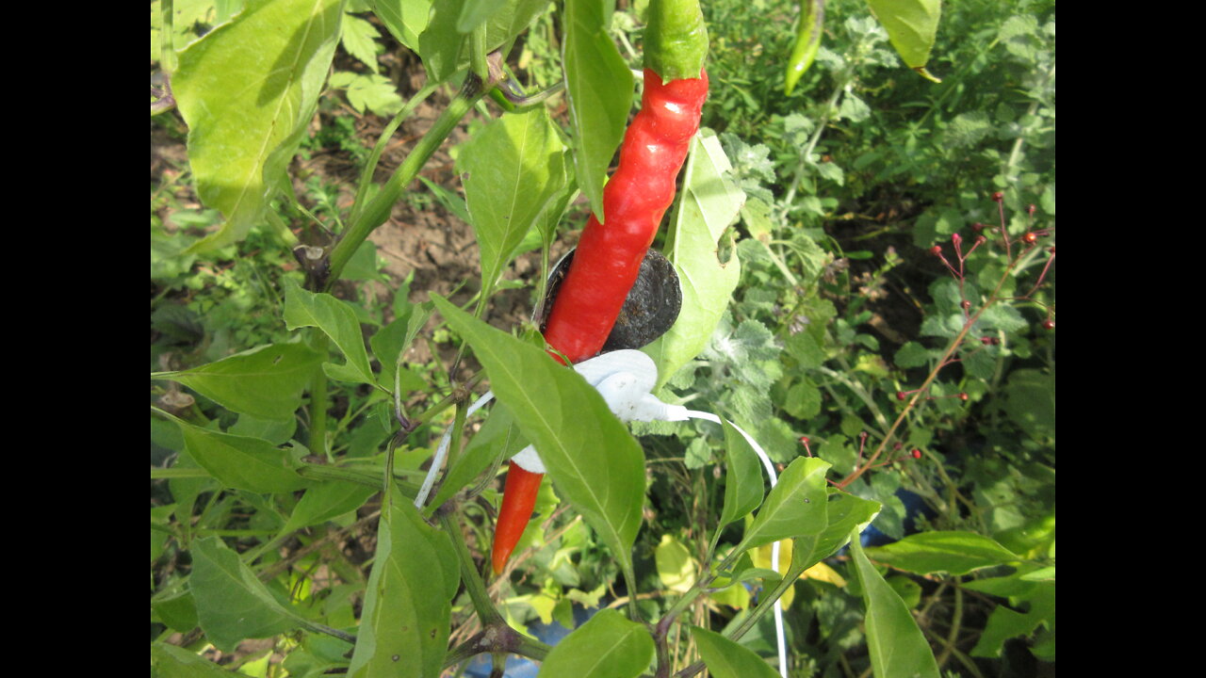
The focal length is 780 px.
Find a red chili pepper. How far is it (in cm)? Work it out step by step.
Location: (611, 252)
Endpoints: (496, 571), (684, 78)
Size in pixels = √((684 − 496)² + (571 − 78)²) = 528 px
Real size ≈ 17.2 cm
Depth = focal length × real size ÷ size in pixels = 780 × 17.2 ÷ 528 = 25.4 cm
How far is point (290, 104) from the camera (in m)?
0.180
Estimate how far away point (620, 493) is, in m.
0.202
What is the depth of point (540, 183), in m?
0.231
